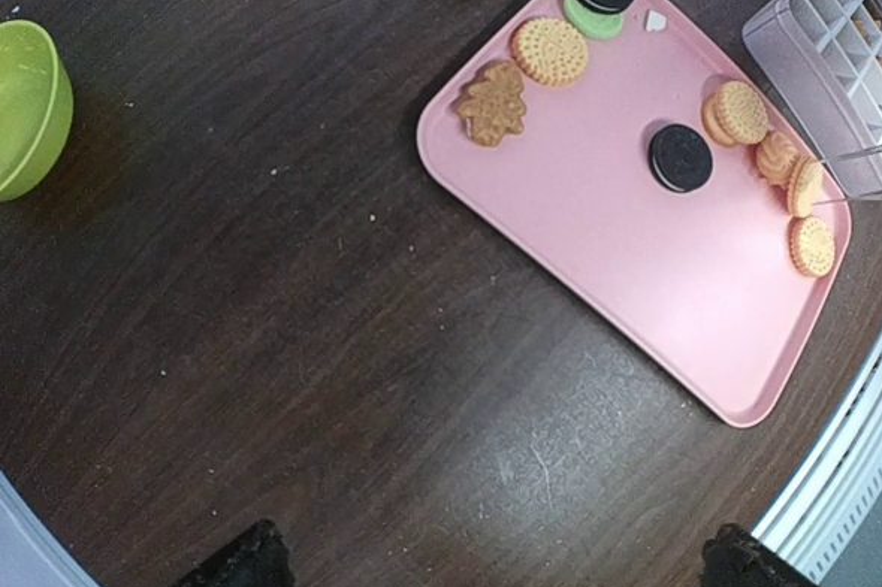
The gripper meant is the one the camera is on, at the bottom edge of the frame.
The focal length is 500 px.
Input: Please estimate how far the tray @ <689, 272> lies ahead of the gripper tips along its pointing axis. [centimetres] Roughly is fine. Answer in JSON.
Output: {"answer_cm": 23}
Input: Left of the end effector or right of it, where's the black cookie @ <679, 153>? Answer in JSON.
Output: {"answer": "right"}
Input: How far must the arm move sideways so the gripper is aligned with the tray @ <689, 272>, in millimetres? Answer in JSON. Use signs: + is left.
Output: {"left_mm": -127}
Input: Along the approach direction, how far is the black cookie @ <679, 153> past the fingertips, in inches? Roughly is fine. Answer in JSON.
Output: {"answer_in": 10}
